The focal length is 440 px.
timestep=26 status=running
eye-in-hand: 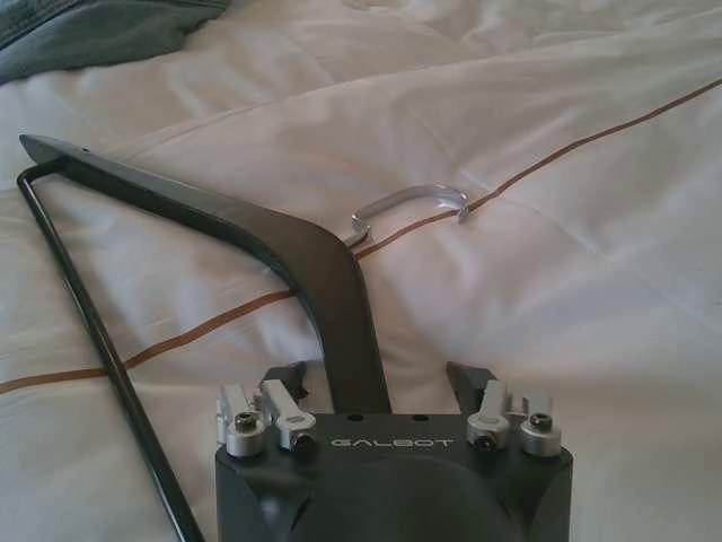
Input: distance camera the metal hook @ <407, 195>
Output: ~29.8 cm
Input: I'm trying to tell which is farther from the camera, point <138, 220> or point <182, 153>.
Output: Point <182, 153>
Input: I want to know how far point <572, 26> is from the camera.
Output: ~62.0 cm
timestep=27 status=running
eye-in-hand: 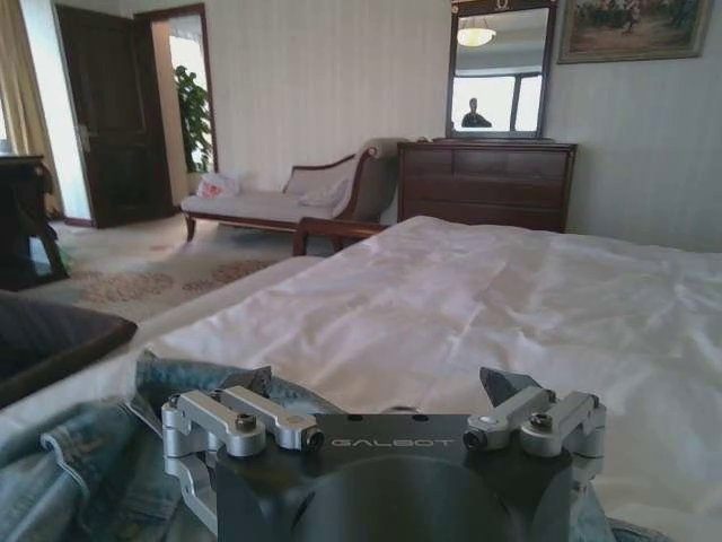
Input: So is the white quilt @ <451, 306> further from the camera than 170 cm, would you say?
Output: Nope
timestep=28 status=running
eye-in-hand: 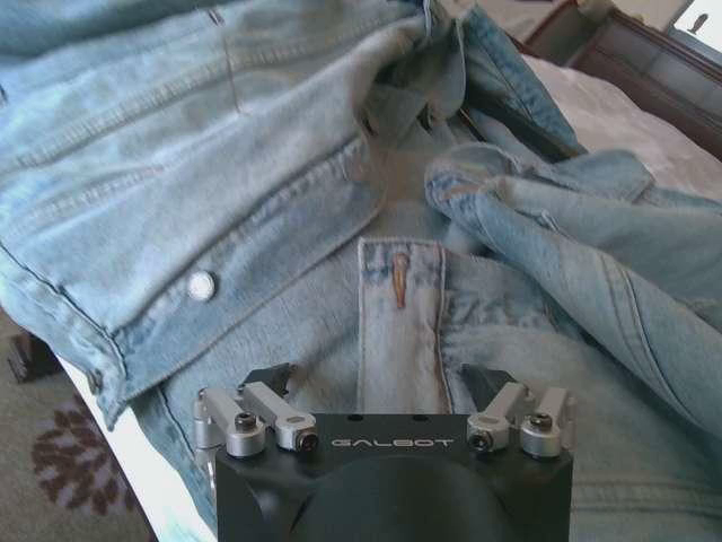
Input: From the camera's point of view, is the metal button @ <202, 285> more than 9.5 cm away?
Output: Yep
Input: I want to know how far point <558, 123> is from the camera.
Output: ~43.4 cm
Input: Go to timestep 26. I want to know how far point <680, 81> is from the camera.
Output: ~41.3 cm
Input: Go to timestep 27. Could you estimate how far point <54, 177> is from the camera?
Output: ~437.9 cm
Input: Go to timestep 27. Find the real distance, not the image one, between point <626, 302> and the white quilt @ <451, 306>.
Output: ~39.1 cm
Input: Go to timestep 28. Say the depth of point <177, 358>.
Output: ~22.4 cm
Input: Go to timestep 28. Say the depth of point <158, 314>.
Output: ~22.8 cm
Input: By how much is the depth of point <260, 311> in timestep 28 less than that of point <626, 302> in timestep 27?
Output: 68.6 cm
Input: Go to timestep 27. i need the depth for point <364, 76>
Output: ~360.9 cm
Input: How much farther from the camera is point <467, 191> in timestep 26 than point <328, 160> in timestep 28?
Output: 7.3 cm
